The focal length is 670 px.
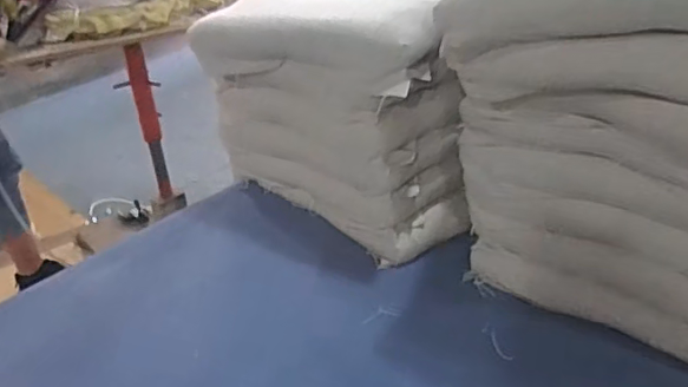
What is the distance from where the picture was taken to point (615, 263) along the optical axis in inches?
35.86

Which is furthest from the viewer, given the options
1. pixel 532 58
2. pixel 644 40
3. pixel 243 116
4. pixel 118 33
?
pixel 118 33

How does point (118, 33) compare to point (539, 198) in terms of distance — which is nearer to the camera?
point (539, 198)

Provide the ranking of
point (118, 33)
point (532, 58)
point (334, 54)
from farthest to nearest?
point (118, 33), point (334, 54), point (532, 58)

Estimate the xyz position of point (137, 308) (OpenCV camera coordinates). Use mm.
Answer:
(-332, 184, 1036)

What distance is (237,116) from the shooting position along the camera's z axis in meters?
1.250

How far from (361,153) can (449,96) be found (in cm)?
16.3

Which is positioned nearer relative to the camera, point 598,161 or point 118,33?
point 598,161

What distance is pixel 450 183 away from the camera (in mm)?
1139

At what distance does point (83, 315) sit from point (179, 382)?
9.61 inches

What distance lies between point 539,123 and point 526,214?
0.474 feet

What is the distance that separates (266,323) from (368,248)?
0.744ft

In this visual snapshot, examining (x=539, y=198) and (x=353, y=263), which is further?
(x=353, y=263)

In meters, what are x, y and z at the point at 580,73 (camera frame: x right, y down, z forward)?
(0.257, -0.130, 0.763)

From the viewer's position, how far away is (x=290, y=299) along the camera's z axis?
1.047 m

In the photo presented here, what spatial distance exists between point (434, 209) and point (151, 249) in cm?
50.0

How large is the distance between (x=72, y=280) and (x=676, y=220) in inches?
35.99

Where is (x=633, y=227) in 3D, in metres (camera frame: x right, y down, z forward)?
(0.363, 0.044, 0.875)

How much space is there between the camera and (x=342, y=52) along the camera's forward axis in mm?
992

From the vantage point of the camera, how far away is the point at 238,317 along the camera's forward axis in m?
1.016

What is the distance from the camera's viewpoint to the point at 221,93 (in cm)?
125.6

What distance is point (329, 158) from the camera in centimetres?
112.1

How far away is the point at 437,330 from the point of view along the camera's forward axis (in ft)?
3.181
